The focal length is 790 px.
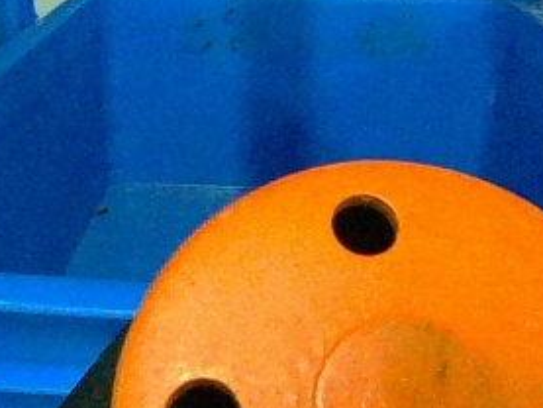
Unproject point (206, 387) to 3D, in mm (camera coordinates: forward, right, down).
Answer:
(65, -5, 15)

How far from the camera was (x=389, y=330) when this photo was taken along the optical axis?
0.064m

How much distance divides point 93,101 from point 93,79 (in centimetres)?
1.5

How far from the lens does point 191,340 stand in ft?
0.217

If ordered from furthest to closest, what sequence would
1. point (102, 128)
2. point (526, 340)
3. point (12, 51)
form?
point (102, 128)
point (12, 51)
point (526, 340)

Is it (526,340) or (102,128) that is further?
(102,128)

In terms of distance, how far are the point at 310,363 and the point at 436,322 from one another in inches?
0.42

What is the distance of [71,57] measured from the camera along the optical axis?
0.488 metres

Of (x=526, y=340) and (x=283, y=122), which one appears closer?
(x=526, y=340)

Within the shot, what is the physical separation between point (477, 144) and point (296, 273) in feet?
1.847

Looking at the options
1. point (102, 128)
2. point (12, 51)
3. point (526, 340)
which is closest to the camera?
point (526, 340)

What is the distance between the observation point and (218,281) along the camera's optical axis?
68mm

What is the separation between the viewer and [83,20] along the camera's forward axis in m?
0.516

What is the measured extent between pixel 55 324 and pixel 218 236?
13.1cm

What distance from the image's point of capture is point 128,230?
1.830ft

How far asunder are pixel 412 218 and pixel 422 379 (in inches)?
0.55

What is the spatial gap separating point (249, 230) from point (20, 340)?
0.463ft

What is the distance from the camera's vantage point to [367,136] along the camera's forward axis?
60.5 centimetres

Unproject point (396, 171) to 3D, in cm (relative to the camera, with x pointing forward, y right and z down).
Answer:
(7.3, 1.1, -0.3)

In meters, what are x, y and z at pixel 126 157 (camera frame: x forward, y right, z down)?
(0.610, -0.114, -0.036)

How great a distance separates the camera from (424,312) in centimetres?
6.5

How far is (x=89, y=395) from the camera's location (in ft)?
0.252
